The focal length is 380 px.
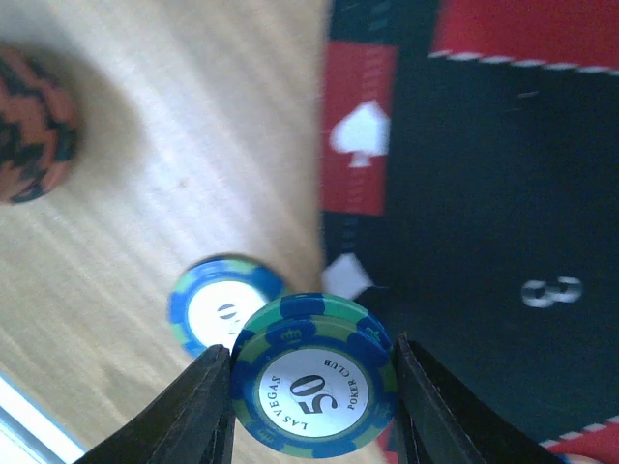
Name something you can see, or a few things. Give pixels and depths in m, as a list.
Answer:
- wooden bench (194, 145): 0.103 m
- round red-and-black mat (484, 193): 0.100 m

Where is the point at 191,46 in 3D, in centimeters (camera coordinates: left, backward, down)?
(3.0, -9.5, -4.7)

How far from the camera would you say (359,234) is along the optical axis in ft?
0.348

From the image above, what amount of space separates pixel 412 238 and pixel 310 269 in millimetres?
31

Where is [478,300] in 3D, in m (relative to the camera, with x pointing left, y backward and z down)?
(-0.049, -0.110, 0.019)

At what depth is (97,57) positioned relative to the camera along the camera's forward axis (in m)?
0.097

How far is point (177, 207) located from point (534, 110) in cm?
9.8

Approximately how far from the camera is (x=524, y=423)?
0.123 m

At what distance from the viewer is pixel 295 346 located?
0.086 m

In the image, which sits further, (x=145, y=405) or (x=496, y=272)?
(x=145, y=405)

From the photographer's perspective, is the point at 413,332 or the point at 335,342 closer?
the point at 335,342

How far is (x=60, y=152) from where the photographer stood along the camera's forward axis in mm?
96

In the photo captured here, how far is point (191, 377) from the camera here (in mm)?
74

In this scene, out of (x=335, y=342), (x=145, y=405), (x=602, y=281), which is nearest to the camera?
(x=335, y=342)

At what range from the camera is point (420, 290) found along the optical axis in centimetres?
11.0

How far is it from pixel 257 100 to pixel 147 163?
3.6 cm

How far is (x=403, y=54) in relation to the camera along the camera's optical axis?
0.298 ft

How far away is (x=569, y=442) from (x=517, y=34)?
0.128 metres
